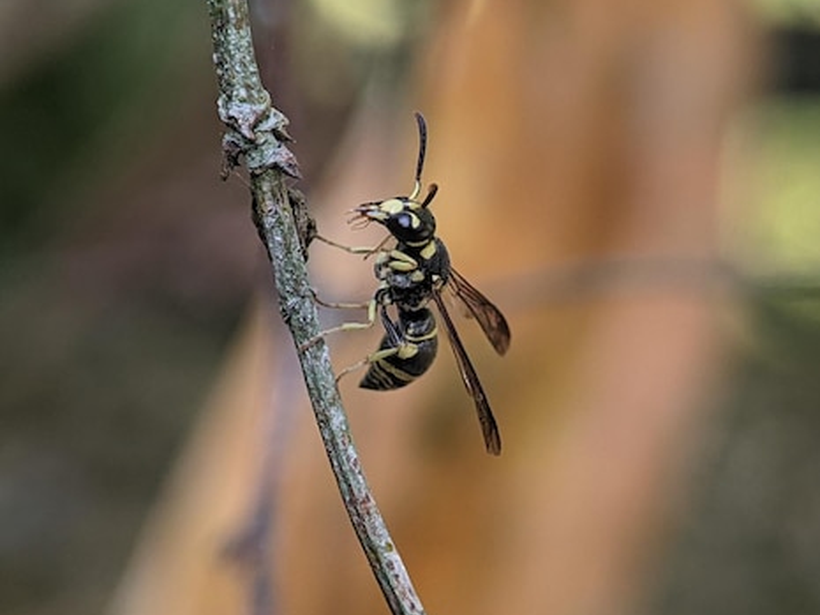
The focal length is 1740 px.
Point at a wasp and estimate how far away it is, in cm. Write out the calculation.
Pixel: (413, 296)
Endpoints: (417, 113), (487, 451)
Span in pixels = √((487 − 417)² + (451 − 113)²) = 345 px
True span ≈ 2.0 cm
Depth = focal length × true span / span in pixels = 1740 × 2.0 / 345 = 10.1 cm
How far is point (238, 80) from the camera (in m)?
0.07
